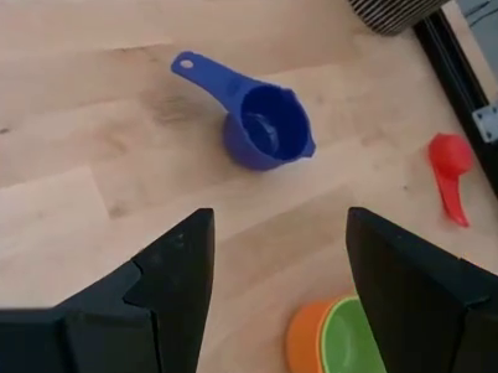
alignment move for the orange cup @ (x=305, y=331)? Roughly is fine. Reply in plain English. -> In the plane perpendicular to the gripper's axis, the tool must move to align with the orange cup @ (x=305, y=331) by 4 centimeters to the right and 18 centimeters down.
Robot, is the blue cup @ (x=269, y=140) under 10 centimeters from your finger tips? Answer yes or no. -> no
